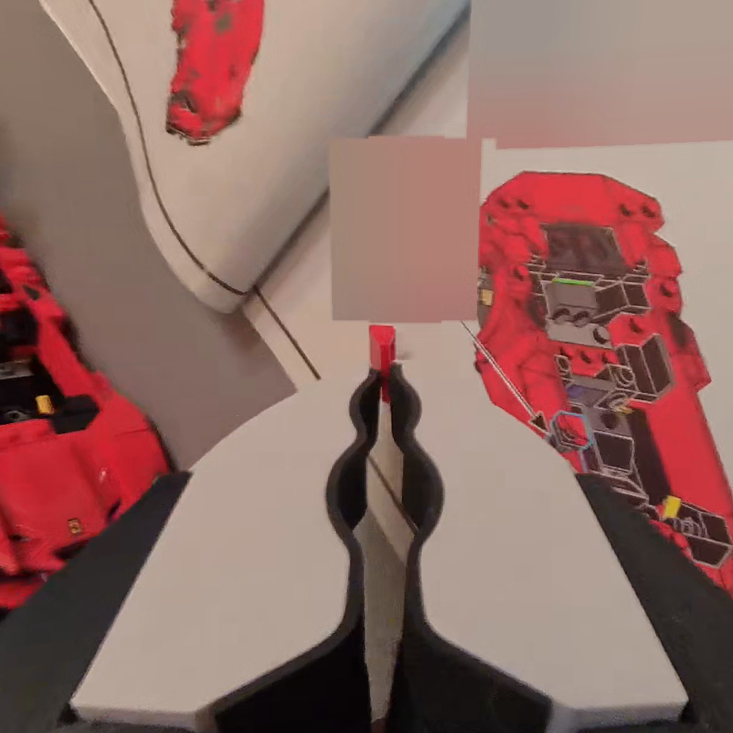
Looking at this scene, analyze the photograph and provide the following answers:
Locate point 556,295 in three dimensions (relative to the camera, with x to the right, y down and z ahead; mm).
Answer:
(39, -14, 130)

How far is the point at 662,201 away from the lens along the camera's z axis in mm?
118

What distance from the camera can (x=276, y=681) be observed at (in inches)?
2.54

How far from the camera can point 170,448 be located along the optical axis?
0.206m

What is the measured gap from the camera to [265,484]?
0.092 metres

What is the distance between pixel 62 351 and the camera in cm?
22.4

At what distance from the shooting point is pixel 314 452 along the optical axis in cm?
9.9

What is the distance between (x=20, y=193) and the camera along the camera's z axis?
10.59 inches

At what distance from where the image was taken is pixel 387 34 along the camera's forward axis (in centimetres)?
13.8

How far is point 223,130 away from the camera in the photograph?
161mm

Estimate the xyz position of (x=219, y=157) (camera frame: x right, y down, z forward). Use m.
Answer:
(-0.035, -0.049, 0.161)

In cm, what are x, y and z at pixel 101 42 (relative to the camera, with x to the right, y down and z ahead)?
(-8.8, -10.7, 22.8)
